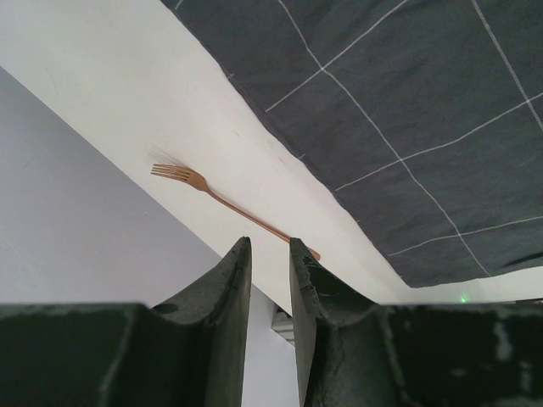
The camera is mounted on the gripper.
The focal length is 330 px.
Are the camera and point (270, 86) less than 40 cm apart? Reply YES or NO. YES.
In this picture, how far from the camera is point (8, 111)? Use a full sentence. The range from the camera to point (8, 111) is 39.8 cm.
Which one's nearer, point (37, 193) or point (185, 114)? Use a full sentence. Between point (37, 193) and point (185, 114), the lens is nearest to point (185, 114).
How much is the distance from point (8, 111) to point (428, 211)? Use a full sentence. Point (428, 211) lies at a distance from point (8, 111) of about 48.7 cm.
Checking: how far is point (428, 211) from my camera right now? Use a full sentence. The camera depth at point (428, 211) is 28.7 cm.
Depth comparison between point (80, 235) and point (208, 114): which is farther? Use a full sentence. Between point (208, 114) and point (80, 235), the one that lies farther from the camera is point (80, 235).
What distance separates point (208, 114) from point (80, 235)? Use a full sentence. In the real scene, point (208, 114) and point (80, 235) are separated by 24.9 cm, point to point.
